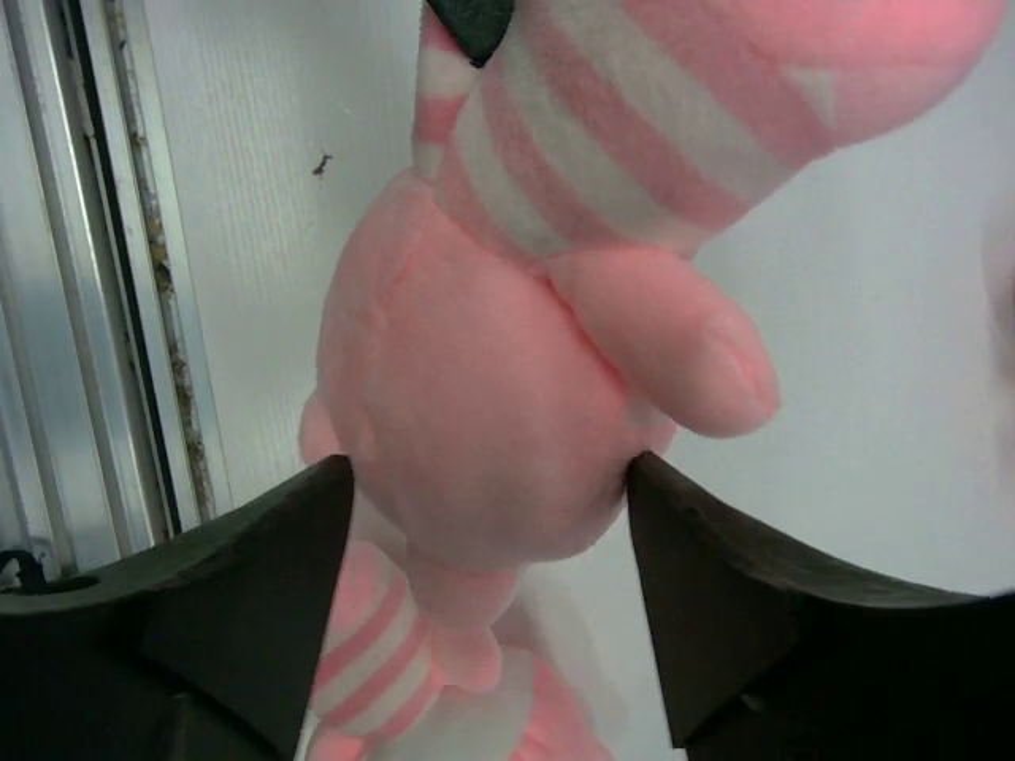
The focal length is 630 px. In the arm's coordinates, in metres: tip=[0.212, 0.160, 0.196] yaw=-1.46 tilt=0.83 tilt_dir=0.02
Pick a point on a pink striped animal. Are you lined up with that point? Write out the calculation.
Pink striped animal: pixel (524, 328)
Where the gripper would land if it went straight down: (488, 466)
Offset right in the image: about 0.008 m
Offset up in the image: about 0.032 m
Image right, in the arm's axes = (cos(yaw), sin(yaw)) = (cos(-1.46), sin(-1.46)) = (0.111, -0.994)
Image up, in the arm's axes = (-sin(yaw), cos(yaw)) = (0.994, 0.111)
Move = offset right * image right + offset up * image up = 0.008 * (0.111, -0.994) + 0.032 * (0.994, 0.111) = (0.033, -0.004) m
New position = tip + move = (0.212, 0.160) + (0.033, -0.004) = (0.245, 0.156) m
Length of the move = sqrt(0.033^2 + (-0.004)^2) = 0.033 m
Lined up (within 0.02 m)? 0.033 >= 0.02, so no
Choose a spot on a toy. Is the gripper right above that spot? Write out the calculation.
Toy: pixel (403, 685)
Where the gripper would land if it went straight down: (488, 466)
Offset right in the image: about -0.032 m
Offset up in the image: about -0.112 m
Image right, in the arm's axes = (cos(yaw), sin(yaw)) = (cos(-1.46), sin(-1.46)) = (0.111, -0.994)
Image up, in the arm's axes = (-sin(yaw), cos(yaw)) = (0.994, 0.111)
Move = offset right * image right + offset up * image up = -0.032 * (0.111, -0.994) + (-0.112) * (0.994, 0.111) = (-0.115, 0.019) m
New position = tip + move = (0.212, 0.160) + (-0.115, 0.019) = (0.097, 0.179) m
Length of the move = sqrt((-0.115)^2 + 0.019^2) = 0.117 m
Lined up (within 0.02 m)? 0.117 >= 0.02, so no
